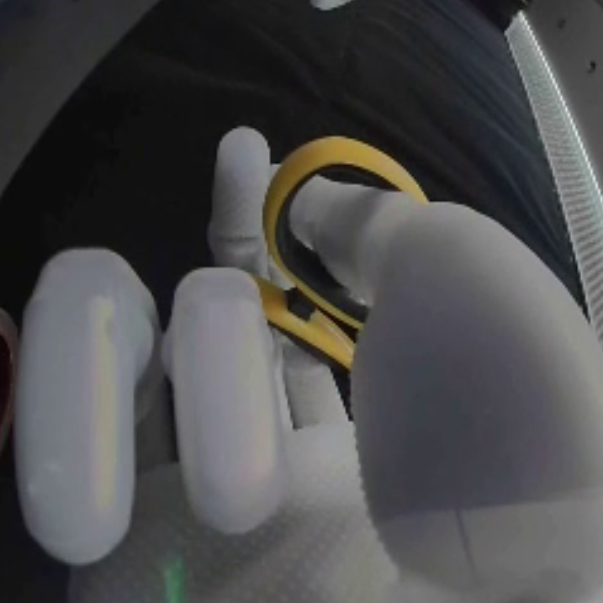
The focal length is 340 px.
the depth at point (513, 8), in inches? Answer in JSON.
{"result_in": 81.5}
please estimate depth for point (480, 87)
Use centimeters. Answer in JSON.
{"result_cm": 147.7}
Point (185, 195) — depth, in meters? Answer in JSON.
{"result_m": 0.651}
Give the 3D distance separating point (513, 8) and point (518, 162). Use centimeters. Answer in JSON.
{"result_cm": 176.9}
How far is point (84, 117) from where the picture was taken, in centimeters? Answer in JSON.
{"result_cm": 60.9}
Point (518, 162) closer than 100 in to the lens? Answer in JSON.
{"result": true}
